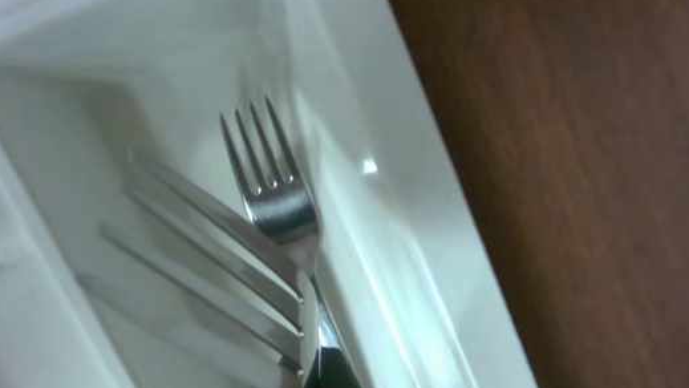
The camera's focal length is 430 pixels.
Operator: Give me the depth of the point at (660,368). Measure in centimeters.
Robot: 21.5
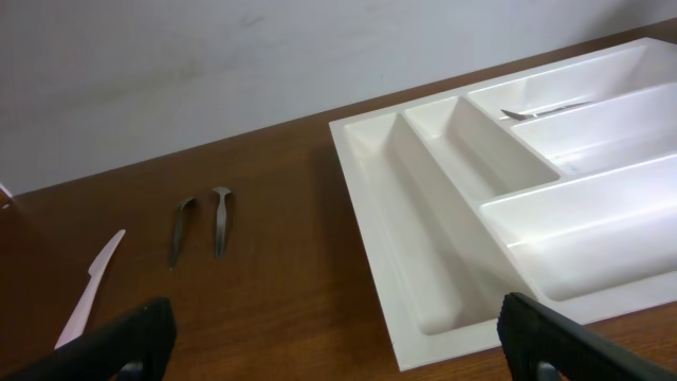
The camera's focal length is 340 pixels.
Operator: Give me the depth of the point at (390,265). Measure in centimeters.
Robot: 25.1
